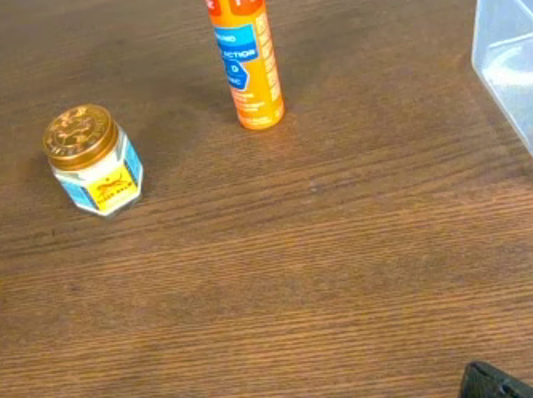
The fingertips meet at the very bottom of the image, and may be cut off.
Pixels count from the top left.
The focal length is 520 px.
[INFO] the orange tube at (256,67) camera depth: 27 cm
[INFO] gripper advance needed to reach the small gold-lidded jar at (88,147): 18 cm
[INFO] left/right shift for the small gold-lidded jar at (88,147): 6 cm left
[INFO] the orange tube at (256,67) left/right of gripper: right
